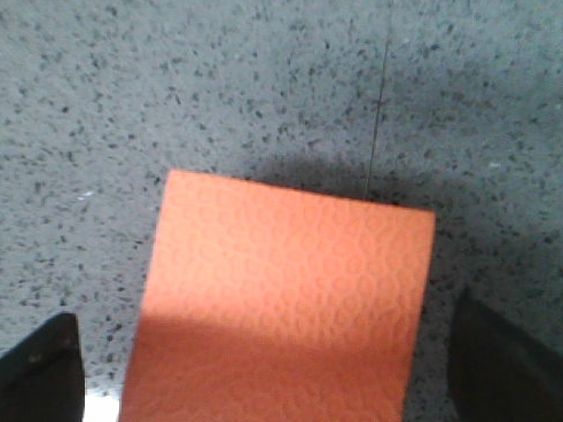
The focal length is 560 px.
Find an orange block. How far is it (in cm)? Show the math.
Location: (271, 364)
Endpoints: (142, 308), (411, 355)
Apparent span = √((411 − 142)² + (355 − 308)²) = 273 px
Real span ≈ 5.8 cm
Depth = focal length × real span / apparent span = 560 × 5.8 / 273 = 11.9 cm
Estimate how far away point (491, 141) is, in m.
0.184
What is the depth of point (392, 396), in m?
0.115
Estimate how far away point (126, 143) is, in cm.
19.5
